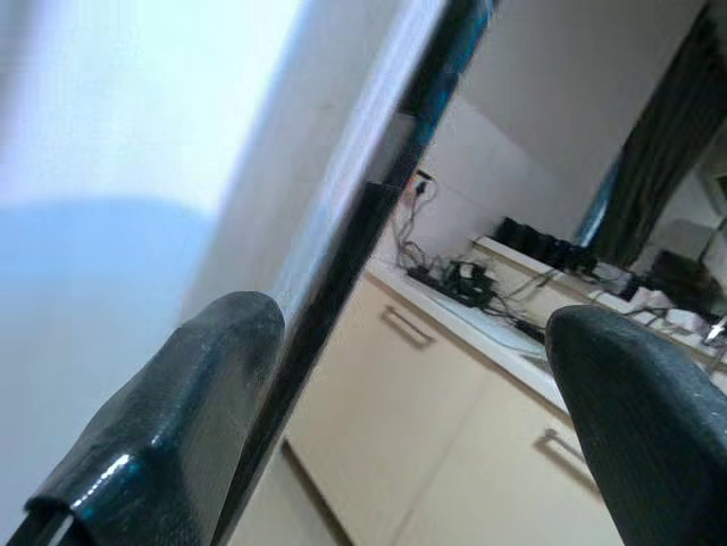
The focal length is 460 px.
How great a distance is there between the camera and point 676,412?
6.4cm

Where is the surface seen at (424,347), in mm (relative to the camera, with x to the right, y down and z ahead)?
(123, 155, 1010)

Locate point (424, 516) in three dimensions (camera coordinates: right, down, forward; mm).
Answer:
(113, 482, 925)

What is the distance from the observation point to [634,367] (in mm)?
72

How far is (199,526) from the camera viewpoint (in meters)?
0.07

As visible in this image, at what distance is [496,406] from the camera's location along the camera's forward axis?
903 millimetres

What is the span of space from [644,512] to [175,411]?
70mm

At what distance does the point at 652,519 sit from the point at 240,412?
0.07m

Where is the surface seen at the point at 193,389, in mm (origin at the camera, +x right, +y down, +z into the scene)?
(-24, 15, 63)

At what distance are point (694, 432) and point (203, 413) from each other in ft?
0.22

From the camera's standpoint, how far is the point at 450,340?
98.0cm

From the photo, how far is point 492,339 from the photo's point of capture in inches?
38.19

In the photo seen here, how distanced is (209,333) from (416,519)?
992 millimetres

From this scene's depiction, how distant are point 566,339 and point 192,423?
0.230ft

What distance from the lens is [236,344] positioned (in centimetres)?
7.6

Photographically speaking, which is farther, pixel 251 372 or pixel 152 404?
pixel 251 372

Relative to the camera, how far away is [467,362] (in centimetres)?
95.0

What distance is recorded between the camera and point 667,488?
0.213 feet

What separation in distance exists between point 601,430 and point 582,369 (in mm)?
11
